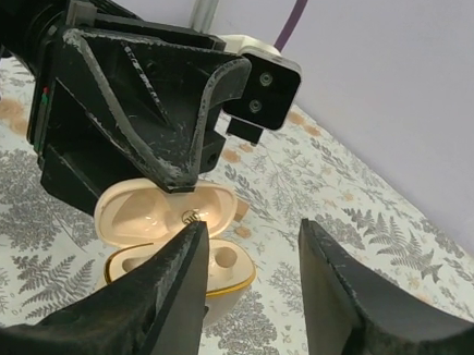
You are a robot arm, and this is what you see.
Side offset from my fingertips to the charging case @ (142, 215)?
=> Looks like 3.6 centimeters to the left.
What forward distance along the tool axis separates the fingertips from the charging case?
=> Approx. 0.6 centimeters.
